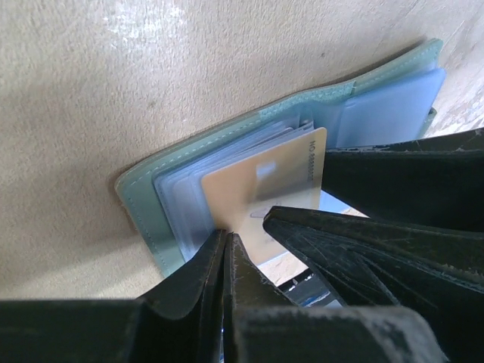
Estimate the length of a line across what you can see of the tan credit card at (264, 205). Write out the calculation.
Physical size ~ 5.4 cm
Edges: (216, 226), (320, 183)
Apparent size = sqrt((320 - 216)**2 + (226 - 183)**2) = 113 px
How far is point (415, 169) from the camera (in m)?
0.129
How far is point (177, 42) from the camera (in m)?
0.090
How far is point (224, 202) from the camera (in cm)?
13.5
